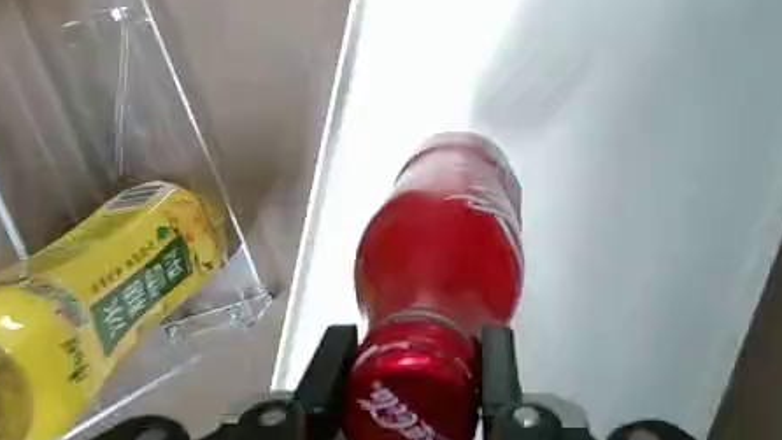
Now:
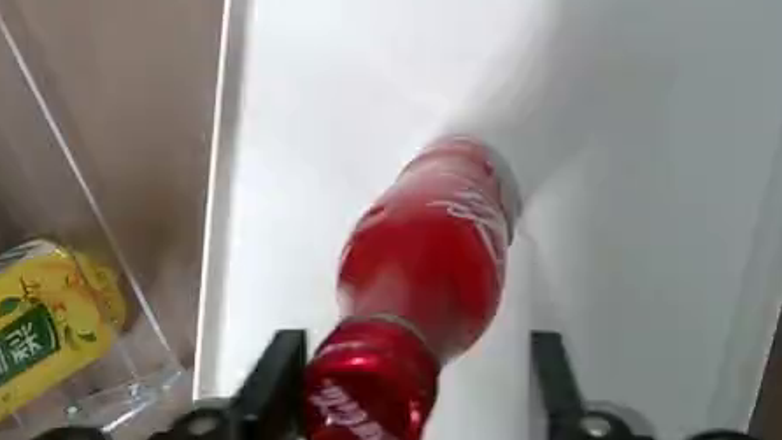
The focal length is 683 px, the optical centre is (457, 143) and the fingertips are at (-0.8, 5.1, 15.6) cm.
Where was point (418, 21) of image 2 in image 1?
[500, 24]
